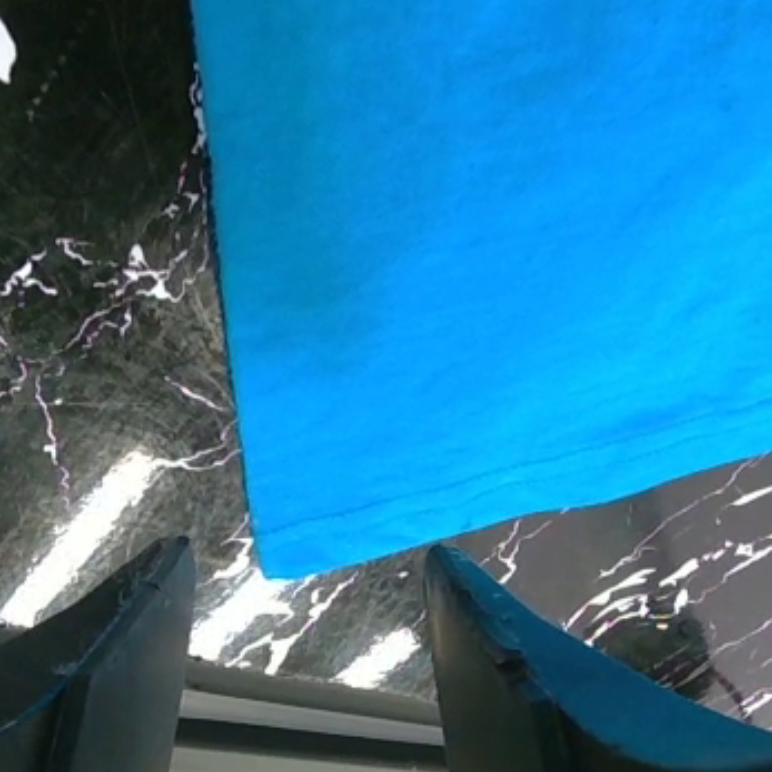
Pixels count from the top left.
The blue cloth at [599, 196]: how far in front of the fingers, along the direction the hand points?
2.2 in

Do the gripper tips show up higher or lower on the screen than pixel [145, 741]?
higher

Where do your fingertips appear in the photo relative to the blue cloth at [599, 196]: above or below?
below

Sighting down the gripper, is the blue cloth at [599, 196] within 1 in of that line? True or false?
false

